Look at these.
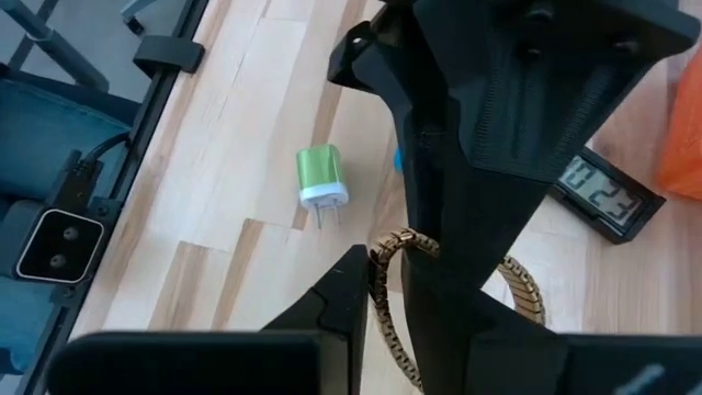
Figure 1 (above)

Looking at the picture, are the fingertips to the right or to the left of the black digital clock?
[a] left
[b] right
[a] left
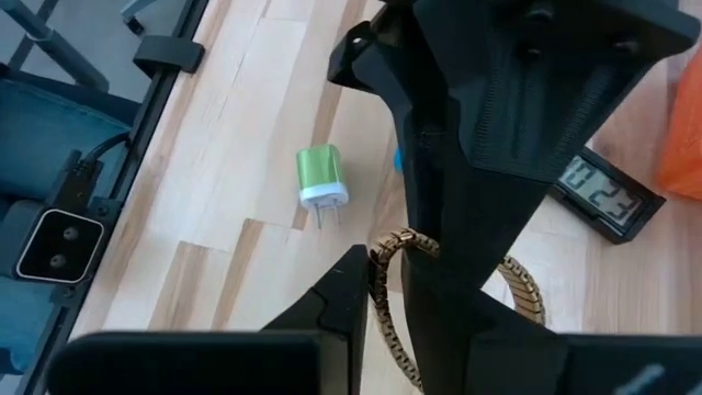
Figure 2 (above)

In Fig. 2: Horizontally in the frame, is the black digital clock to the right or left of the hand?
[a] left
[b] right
[b] right
